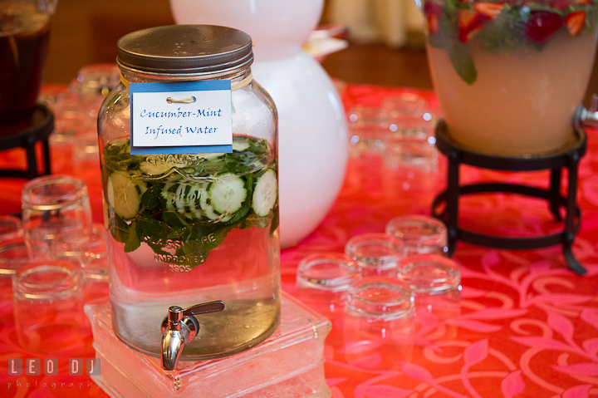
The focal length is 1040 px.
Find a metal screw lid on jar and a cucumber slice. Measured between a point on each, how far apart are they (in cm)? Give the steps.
Metal screw lid on jar: pixel (184, 50), depth ≈ 91.6 cm
Cucumber slice: pixel (124, 194), depth ≈ 92.8 cm
Offset in the image plane ≈ 13.8 cm
Depth offset = 92.8 - 91.6 = 1.2 cm
Distance = √(offset in the image plane² + depth offset²) = √(13.8² + 1.2²) = 13.9 cm
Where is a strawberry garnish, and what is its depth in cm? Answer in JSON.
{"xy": [542, 25], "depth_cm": 115.4}
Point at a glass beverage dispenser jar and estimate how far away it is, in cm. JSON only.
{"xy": [190, 194], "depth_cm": 91.4}
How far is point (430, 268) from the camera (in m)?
1.22
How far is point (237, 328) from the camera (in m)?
0.96
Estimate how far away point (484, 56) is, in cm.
119.4
